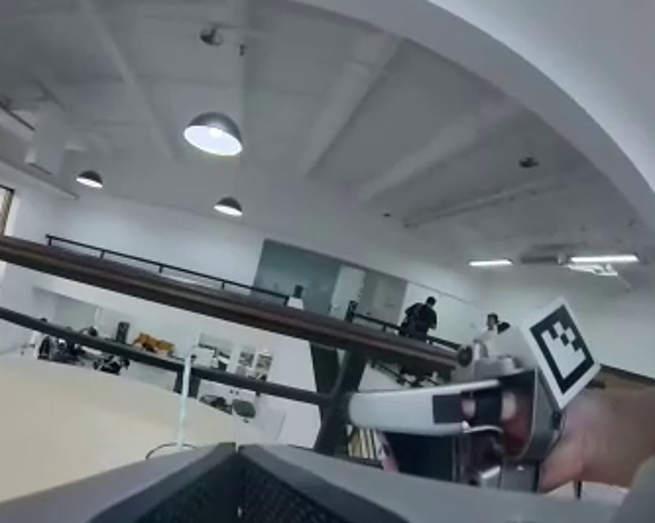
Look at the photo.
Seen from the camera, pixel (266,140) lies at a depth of 5.1 metres.
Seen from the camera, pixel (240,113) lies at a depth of 4.2 metres.
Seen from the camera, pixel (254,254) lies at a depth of 6.4 metres.
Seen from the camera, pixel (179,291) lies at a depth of 0.7 metres.
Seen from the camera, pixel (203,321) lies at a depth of 6.2 metres.
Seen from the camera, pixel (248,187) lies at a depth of 6.2 metres.
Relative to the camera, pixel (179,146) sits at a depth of 5.4 metres.
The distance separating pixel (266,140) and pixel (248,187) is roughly 1.4 metres.
